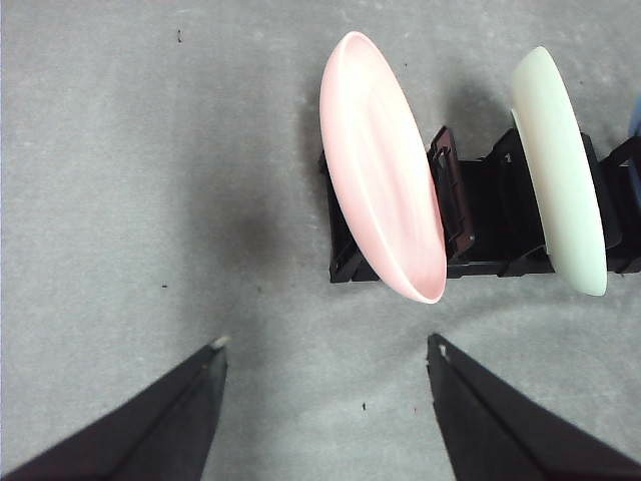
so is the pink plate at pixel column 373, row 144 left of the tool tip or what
no
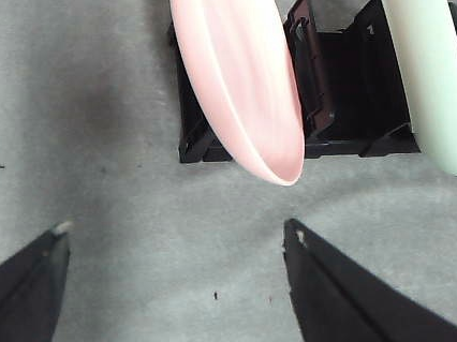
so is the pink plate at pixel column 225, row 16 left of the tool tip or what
no
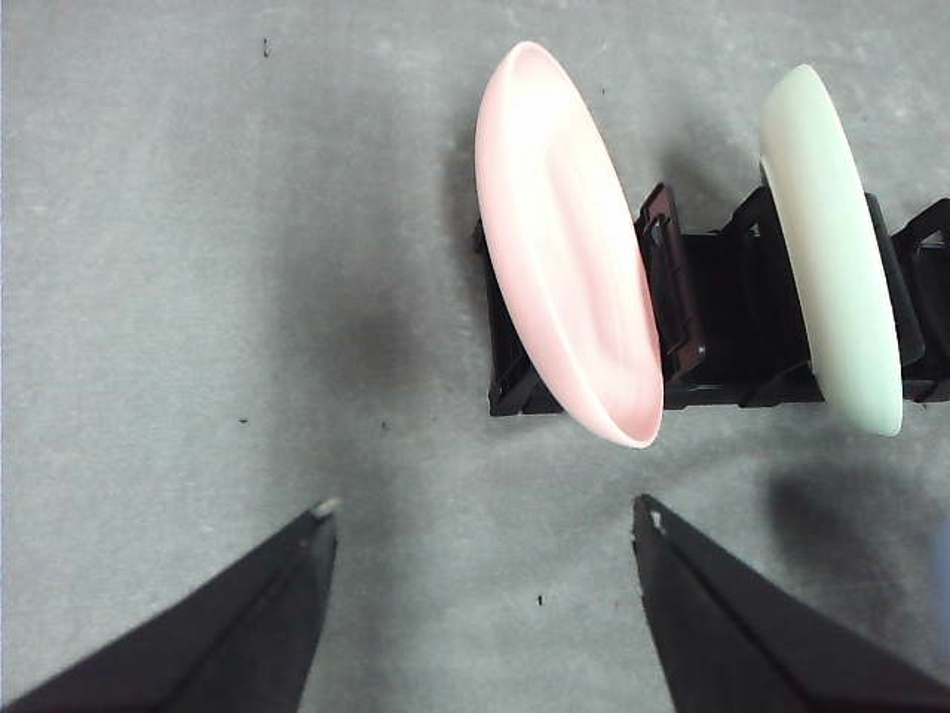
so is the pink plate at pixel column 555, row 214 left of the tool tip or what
no
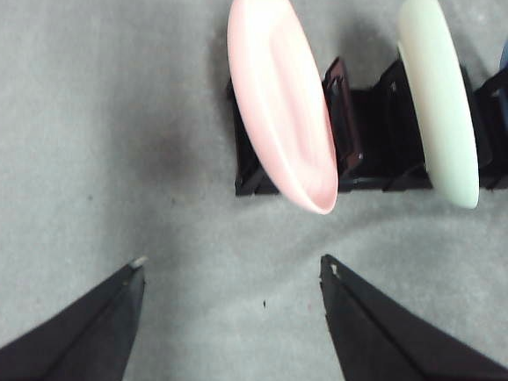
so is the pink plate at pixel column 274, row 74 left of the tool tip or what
no
